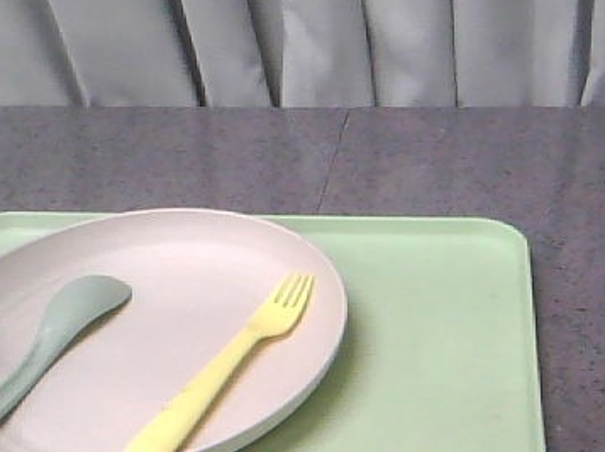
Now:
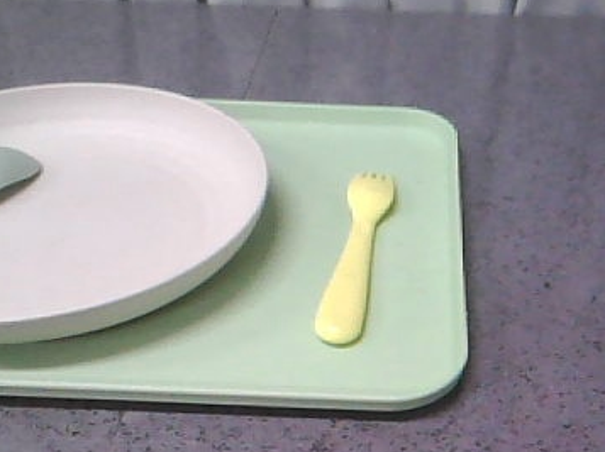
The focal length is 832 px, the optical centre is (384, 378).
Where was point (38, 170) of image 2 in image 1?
[129, 295]
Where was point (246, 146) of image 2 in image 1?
[324, 271]
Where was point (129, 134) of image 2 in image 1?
[212, 256]
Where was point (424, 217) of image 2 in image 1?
[498, 335]
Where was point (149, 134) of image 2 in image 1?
[231, 255]
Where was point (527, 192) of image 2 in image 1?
[601, 303]
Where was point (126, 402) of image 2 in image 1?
out of view
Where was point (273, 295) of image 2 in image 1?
[353, 425]
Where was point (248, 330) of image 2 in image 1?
out of view
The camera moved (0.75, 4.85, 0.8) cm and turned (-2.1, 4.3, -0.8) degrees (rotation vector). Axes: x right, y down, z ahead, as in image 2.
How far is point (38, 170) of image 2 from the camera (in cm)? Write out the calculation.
Match in image 1: (129, 295)
Lens distortion: small
Without the rotation = (129, 295) rotated by (2.1, -4.3, 0.8) degrees = (59, 257)
Parallax in y = 257 - 170 = 87 px
Pixels from centre = 257 - 378 = -121 px
Depth = (focal length × move down - pixels from centre × move ahead) / parallax = (832 × 4.85 - (-121) × 0.8) / 87 = (4035.2 - (-96.8)) / 87 = 4132 / 87 = 47.5 cm
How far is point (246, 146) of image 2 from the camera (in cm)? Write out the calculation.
Match in image 1: (324, 271)
Lens distortion: small
Without the rotation = (324, 271) rotated by (2.1, -4.3, 0.8) degrees = (262, 238)
Parallax in y = 238 - 146 = 92 px
Pixels from centre = 238 - 378 = -140 px
Depth = (focal length × move down - pixels from centre × move ahead) / parallax = (832 × 4.85 - (-140) × 0.8) / 92 = (4035.2 - (-112)) / 92 = 4147.2 / 92 = 45.1 cm
